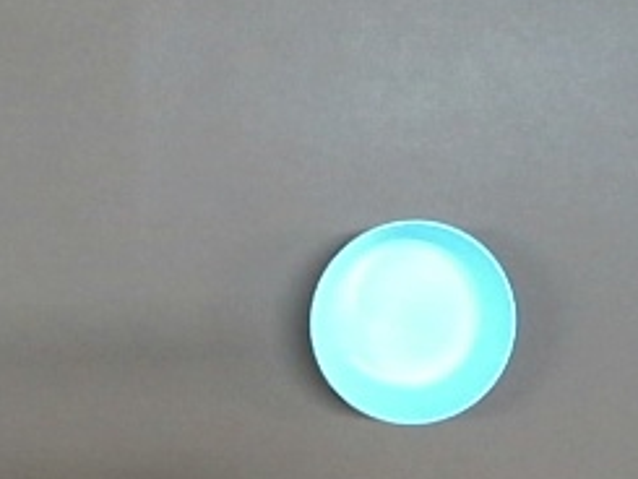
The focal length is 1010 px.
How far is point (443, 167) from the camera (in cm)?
60.8
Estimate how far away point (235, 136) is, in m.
0.61
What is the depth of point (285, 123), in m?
0.60
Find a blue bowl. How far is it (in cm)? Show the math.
Location: (410, 305)
Edges: (311, 322), (514, 322)
Size in pixels = 514 - 311 = 203 px
Real size ≈ 11.8 cm
Distance from the camera = focal length × real size / size in pixels = 1010 × 11.8 / 203 = 58.7 cm
